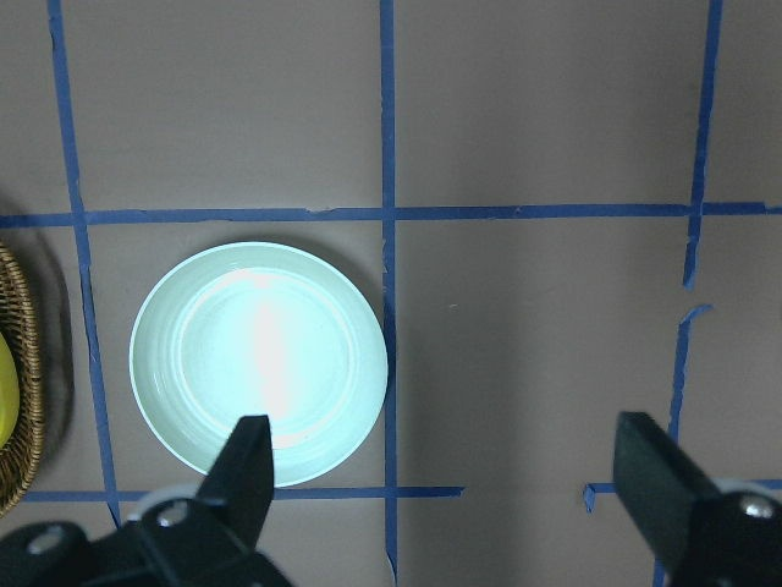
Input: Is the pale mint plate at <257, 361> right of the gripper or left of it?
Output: left
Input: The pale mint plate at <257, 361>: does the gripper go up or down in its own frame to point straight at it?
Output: down
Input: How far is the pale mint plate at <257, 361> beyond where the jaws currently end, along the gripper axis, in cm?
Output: 28.6
